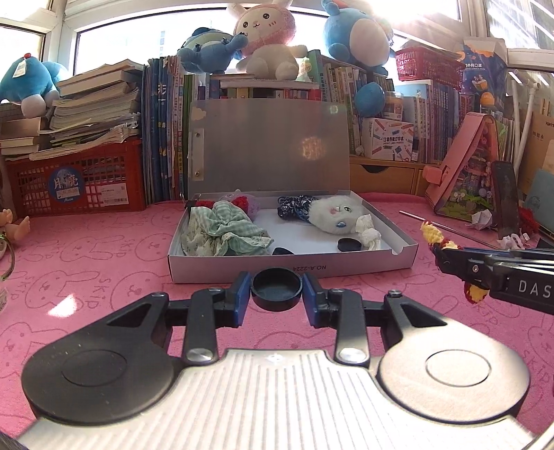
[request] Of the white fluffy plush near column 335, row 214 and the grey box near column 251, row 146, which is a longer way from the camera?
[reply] The grey box
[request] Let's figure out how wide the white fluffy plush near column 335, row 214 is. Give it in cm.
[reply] Approx. 8.0cm
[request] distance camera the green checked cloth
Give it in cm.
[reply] Approx. 29.4cm
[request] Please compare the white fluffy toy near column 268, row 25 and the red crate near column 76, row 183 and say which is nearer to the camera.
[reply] The red crate
